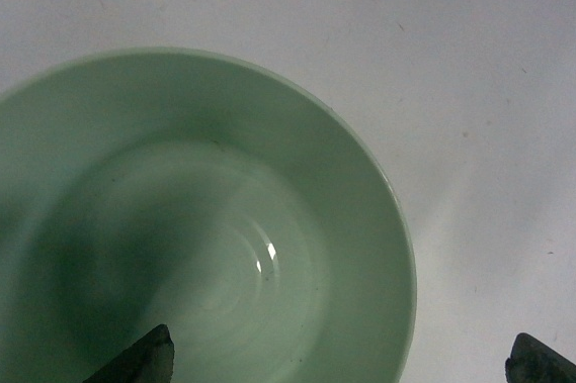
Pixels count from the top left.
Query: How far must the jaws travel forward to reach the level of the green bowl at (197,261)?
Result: 0.044 metres along the approach axis.
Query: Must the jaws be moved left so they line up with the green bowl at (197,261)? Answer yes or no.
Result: Yes
